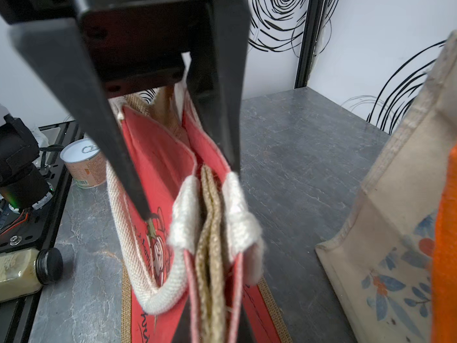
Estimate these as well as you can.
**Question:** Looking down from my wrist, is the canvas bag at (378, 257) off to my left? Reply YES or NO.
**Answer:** NO

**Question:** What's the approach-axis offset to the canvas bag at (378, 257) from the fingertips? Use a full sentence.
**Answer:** The remaining forward travel before the fingers are even with the canvas bag at (378, 257) is 10.7 cm.

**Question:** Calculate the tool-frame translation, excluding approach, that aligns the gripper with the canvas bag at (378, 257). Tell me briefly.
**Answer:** You'd move 17.0 cm right and 8.3 cm down.

